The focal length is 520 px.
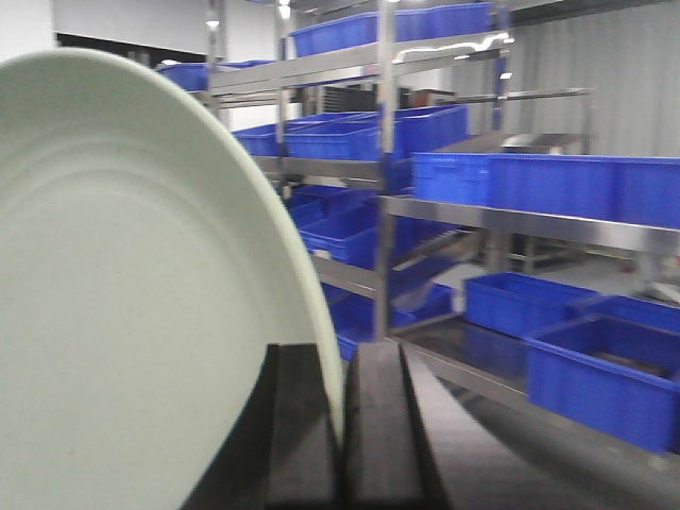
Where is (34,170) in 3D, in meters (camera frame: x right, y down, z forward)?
(-0.091, -0.020, 0.159)

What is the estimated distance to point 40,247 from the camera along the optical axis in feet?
0.526

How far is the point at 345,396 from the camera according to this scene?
0.332 ft

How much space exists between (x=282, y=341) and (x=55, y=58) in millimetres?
101

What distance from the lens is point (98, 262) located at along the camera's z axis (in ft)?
0.516

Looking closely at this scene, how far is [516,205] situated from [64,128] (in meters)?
1.517

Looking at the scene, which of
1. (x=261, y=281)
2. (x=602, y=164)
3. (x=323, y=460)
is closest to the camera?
(x=323, y=460)

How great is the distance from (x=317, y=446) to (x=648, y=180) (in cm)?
146.4

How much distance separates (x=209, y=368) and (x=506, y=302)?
187.2cm

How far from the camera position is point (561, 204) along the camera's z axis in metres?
1.463

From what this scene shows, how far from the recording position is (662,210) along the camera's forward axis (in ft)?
4.254

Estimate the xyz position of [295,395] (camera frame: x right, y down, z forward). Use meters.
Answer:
(-0.008, 0.029, 0.096)

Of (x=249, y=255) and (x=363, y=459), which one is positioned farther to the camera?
(x=249, y=255)

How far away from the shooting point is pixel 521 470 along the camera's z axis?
2.87 inches

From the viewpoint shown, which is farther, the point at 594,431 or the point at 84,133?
the point at 594,431

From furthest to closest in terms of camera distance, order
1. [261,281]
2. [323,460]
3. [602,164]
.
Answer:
[602,164]
[261,281]
[323,460]

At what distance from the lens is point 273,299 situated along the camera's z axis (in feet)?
0.457

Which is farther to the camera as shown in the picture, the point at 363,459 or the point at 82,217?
the point at 82,217

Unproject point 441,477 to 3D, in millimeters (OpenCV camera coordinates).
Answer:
(14, 32, 71)

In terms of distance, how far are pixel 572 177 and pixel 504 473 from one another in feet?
4.932

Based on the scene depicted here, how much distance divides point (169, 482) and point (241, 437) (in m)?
0.081

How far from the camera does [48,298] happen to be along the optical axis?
160 mm

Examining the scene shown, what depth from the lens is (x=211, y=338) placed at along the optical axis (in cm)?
14.9
